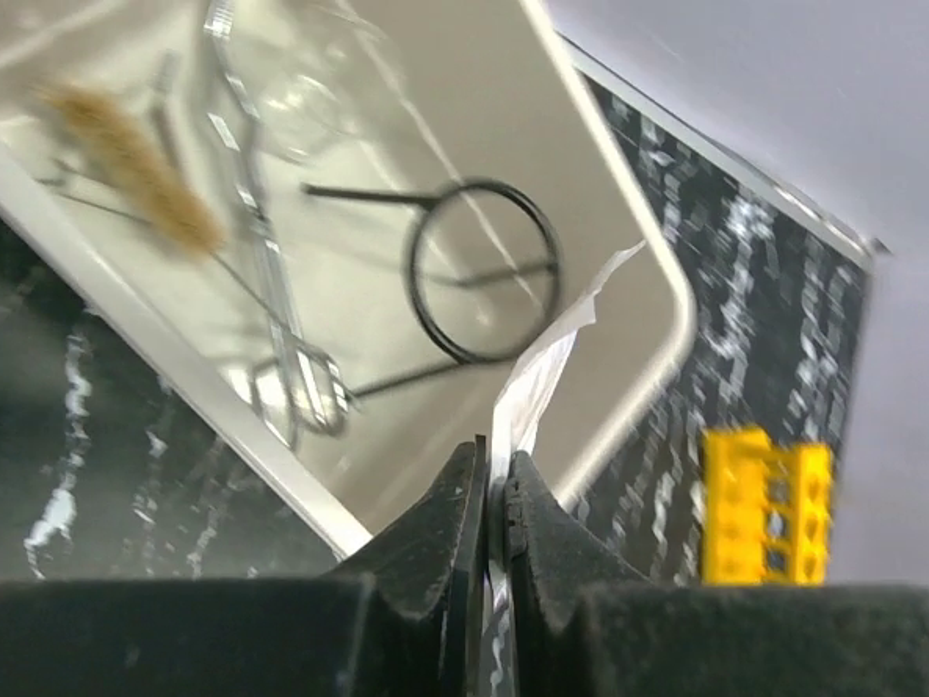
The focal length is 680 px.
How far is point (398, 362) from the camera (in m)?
0.411
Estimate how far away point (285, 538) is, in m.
0.377
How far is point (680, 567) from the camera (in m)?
0.588
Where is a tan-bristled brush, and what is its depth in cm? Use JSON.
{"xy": [104, 126], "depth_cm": 29.6}
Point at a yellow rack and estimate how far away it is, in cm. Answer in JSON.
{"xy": [768, 484], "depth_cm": 62.9}
